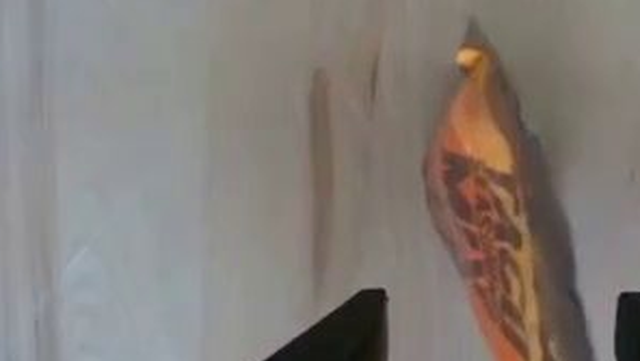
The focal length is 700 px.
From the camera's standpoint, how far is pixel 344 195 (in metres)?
0.203

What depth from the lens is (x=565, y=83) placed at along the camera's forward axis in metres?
0.180

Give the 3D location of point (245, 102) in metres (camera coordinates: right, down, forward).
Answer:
(-0.020, -0.022, 0.205)

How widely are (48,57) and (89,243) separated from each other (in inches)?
2.19

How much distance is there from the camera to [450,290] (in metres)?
0.201

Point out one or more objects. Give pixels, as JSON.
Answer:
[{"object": "thin orange packet", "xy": [515, 305]}]

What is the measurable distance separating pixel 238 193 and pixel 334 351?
13.3cm

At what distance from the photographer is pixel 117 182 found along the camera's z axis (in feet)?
0.724

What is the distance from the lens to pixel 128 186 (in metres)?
0.220

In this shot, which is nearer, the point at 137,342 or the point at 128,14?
the point at 128,14

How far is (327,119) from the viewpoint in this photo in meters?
0.200

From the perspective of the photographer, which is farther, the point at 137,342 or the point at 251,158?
the point at 137,342

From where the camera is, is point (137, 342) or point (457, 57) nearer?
point (457, 57)

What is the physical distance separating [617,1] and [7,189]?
18.5 centimetres

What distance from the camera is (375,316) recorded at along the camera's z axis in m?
0.099

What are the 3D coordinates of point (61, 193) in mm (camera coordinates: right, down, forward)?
(-76, 4, 226)

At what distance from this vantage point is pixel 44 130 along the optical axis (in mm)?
223

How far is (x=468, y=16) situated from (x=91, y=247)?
132 mm
